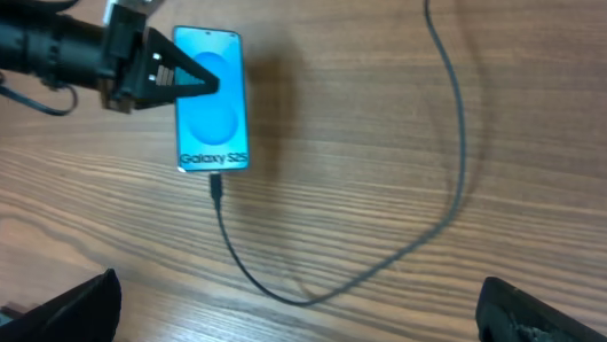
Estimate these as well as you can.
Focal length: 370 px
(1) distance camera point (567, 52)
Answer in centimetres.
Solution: 31
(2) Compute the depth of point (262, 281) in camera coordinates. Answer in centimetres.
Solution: 39
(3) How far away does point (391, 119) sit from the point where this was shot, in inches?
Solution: 14
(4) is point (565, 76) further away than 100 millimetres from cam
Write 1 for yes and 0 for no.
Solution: 1
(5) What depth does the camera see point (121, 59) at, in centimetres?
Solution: 30
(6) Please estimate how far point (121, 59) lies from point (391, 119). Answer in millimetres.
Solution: 244
